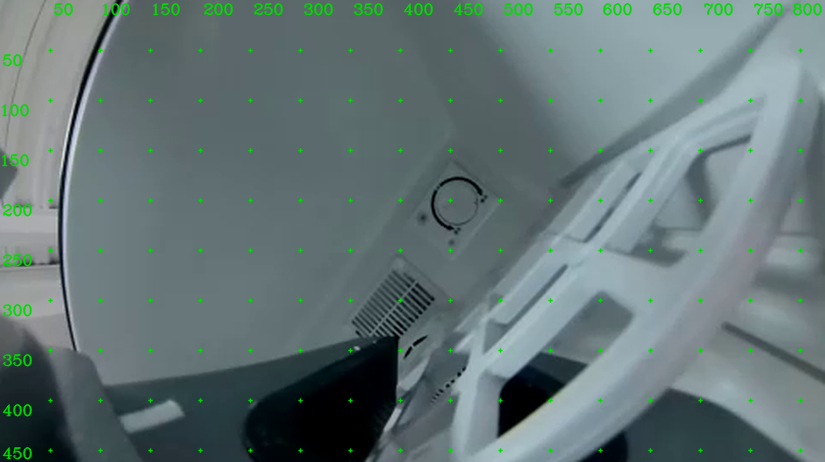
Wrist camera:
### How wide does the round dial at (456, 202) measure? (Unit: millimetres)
45 millimeters

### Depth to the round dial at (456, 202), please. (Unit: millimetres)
210 millimeters

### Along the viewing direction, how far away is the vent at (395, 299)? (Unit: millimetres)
228 millimeters

